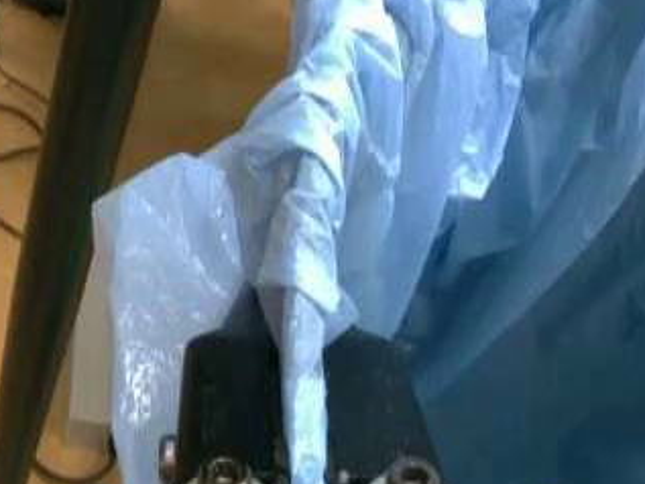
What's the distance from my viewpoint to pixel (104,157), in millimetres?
The camera is 375 mm from pixel (104,157).

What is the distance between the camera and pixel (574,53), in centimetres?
Estimated at 17.6 cm.

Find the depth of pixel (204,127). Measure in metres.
About 1.223 m from the camera.

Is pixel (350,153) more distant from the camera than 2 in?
Yes

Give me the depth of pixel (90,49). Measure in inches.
13.4 in, roughly.

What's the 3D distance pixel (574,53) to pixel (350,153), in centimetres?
Looks like 7.8 cm.

